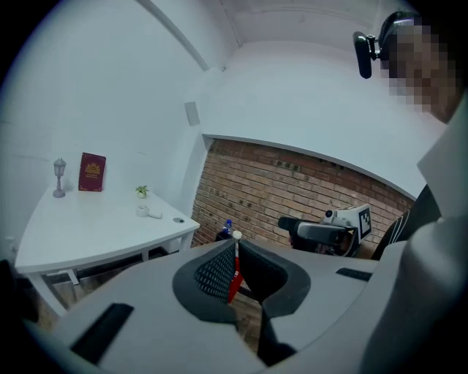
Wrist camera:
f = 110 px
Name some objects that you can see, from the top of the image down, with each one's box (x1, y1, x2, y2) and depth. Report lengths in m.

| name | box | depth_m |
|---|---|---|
| small green potted plant | [135, 186, 149, 199] | 0.628 |
| blue bottle | [223, 219, 233, 236] | 0.861 |

